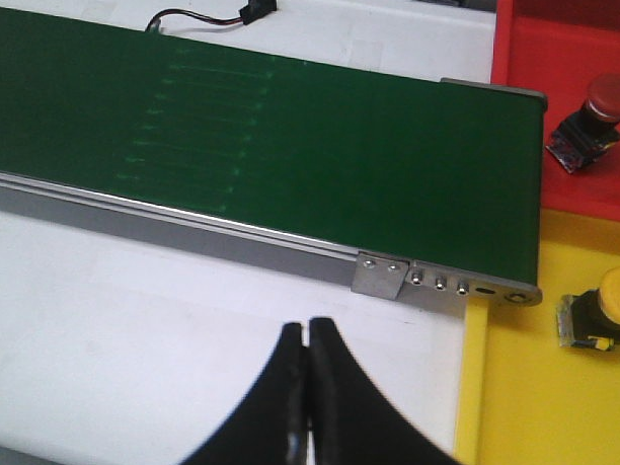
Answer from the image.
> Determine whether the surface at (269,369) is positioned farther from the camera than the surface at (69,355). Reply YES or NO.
NO
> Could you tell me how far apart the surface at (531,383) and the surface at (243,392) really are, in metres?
0.196
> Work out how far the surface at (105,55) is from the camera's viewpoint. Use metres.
0.390
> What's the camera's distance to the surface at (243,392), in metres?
0.347
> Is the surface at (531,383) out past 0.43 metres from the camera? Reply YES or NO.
NO
